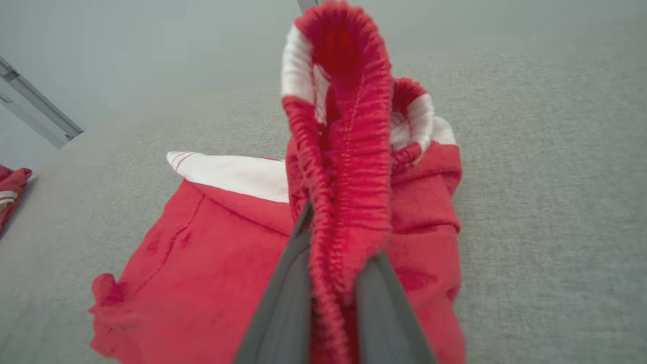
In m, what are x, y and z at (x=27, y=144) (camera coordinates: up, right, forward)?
(0.116, -0.924, 0.784)

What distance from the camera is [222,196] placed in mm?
193

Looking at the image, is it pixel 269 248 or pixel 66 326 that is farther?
pixel 66 326

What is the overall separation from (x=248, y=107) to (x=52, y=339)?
0.886 ft

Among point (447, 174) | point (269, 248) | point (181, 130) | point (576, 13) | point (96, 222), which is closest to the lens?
point (447, 174)

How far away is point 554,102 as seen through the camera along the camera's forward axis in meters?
0.18

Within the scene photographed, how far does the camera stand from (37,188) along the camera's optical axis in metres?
0.37

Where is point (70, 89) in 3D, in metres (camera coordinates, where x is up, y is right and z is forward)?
(0.294, -0.808, 0.811)

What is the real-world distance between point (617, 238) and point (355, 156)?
14.1cm

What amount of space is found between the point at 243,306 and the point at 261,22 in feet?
2.01

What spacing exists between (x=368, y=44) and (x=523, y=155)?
142mm

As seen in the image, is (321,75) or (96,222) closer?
(321,75)

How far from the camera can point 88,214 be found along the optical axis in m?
0.27

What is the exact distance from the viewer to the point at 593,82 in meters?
0.19

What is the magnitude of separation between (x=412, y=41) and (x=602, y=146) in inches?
18.94

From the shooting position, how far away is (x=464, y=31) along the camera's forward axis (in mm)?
512

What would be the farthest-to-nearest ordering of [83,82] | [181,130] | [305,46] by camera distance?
1. [83,82]
2. [181,130]
3. [305,46]

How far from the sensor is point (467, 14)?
0.49m

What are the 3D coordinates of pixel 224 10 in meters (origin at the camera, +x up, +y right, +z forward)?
(0.378, -0.219, 0.570)

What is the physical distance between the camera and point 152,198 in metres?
0.25

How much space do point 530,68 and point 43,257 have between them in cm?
48.6

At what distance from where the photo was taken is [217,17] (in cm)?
58.4

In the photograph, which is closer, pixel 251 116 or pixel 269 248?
pixel 269 248
